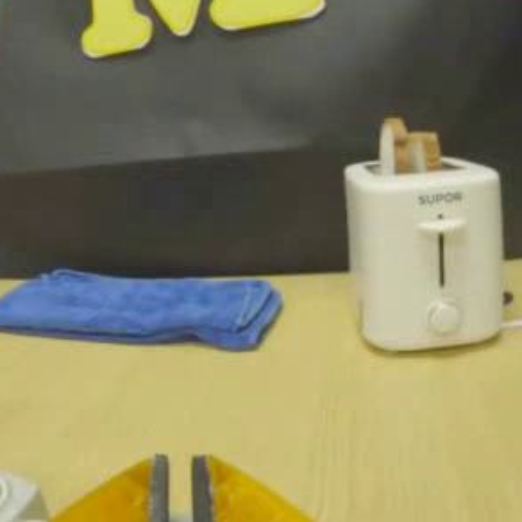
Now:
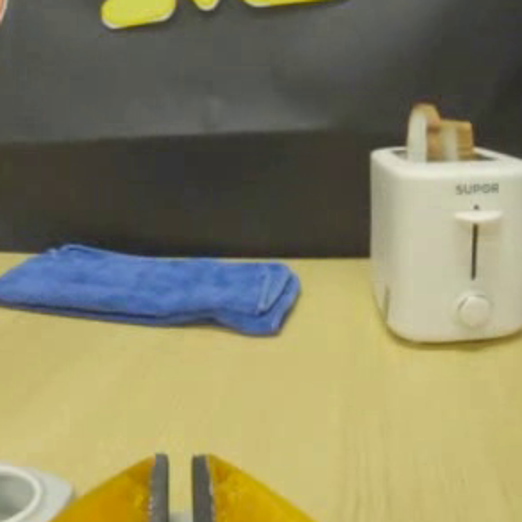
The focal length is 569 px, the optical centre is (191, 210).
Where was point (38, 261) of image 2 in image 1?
[29, 287]
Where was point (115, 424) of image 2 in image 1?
[98, 438]
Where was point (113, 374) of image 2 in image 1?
[97, 391]
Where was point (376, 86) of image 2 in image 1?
[350, 102]
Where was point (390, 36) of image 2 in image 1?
[361, 52]
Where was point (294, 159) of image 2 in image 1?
[274, 178]
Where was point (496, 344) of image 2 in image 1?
[471, 349]
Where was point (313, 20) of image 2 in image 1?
[285, 40]
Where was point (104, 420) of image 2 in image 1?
[86, 434]
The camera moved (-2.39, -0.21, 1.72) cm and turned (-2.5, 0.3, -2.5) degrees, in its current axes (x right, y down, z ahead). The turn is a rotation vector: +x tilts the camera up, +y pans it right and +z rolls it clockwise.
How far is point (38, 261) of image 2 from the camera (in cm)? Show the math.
Same point in image 1: (29, 287)
Lens distortion: too large to triangulate
Depth: about 70.8 cm
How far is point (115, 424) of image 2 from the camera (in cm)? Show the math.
Same point in image 1: (98, 438)
Lens distortion: too large to triangulate
Depth: about 35.0 cm
